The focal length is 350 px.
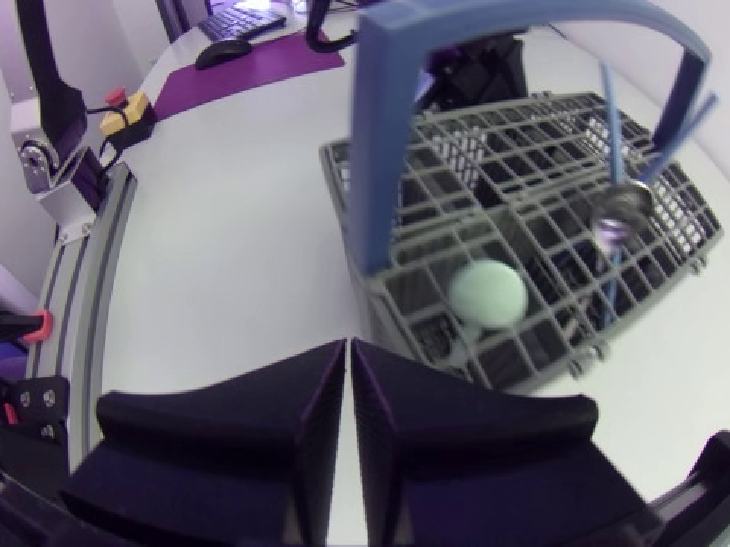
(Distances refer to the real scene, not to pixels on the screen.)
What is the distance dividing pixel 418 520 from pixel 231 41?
0.75 m

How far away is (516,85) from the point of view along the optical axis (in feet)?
0.67

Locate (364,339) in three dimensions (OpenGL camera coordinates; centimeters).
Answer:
(0.0, -4.7, -24.2)

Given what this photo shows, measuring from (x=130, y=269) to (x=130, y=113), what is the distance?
0.27 m

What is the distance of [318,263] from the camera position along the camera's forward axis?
279 millimetres

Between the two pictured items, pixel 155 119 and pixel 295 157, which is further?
pixel 155 119

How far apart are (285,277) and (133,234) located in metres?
0.20

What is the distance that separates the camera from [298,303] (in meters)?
0.26

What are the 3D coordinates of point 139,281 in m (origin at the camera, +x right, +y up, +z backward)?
(-0.217, -0.011, -0.282)

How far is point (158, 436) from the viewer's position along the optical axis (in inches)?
1.43

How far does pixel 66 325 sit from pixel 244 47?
0.59m

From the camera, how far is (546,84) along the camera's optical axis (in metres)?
0.43

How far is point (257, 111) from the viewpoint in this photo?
0.42 m

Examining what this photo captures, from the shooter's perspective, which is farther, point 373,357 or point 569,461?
point 373,357

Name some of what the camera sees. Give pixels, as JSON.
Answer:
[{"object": "blue-handled utensil", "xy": [613, 228]}]

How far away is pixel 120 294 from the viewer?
277 mm

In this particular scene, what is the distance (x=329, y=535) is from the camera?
0.555ft

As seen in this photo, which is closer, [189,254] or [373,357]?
[373,357]
